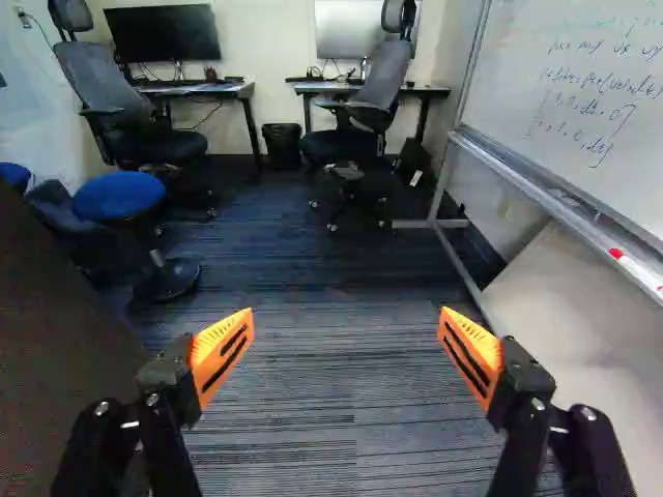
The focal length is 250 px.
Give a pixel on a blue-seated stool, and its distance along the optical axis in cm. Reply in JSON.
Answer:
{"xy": [118, 194], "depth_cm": 93.1}

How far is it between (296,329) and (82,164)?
224.6cm

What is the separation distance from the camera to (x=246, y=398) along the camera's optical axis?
0.91 metres

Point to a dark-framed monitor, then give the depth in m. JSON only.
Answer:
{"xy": [165, 34], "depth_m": 1.881}

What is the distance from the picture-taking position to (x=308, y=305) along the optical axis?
48.68 inches

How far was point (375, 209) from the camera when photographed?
195.4 centimetres

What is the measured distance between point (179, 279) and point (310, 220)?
0.93 metres

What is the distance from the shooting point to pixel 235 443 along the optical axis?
801 mm

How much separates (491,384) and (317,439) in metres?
0.89

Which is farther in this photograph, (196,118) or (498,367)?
(196,118)

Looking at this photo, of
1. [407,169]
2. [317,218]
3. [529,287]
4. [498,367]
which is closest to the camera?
[498,367]

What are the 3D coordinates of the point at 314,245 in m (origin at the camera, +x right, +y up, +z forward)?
(-0.174, 0.083, 1.616)

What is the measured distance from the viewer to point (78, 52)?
1.31m

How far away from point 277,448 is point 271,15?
2.86 metres

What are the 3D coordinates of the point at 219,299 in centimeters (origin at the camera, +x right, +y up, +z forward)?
(-62.1, -21.0, 125.6)

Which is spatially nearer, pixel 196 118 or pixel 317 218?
pixel 317 218

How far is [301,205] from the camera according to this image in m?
2.02

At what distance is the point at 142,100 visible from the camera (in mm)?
1568

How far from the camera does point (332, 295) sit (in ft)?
4.23

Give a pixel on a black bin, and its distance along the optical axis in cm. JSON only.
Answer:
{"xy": [282, 138], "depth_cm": 238.0}
